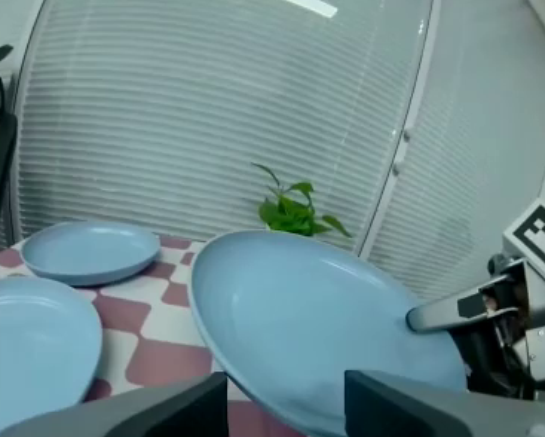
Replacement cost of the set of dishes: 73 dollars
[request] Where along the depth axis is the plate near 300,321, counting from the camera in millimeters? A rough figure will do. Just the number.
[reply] 148
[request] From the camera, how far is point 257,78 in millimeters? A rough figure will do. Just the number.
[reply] 544
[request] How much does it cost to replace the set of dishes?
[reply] 73 dollars
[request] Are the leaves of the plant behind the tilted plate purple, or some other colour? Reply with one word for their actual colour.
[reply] Green
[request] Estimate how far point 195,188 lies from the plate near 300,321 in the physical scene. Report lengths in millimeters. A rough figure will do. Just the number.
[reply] 508
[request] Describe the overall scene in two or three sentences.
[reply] Light blue plates are seen around a table with a pink and white checkered covering, and the largest-looking one is tilted up near the gripper jaws. A leafy green plant sits behind it, in front of closed blinds. Another robotic gripper reaches in from the right and touches the tilted plate.
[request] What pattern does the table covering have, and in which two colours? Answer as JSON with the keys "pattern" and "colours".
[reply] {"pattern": "checkered", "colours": ["pink", "white"]}
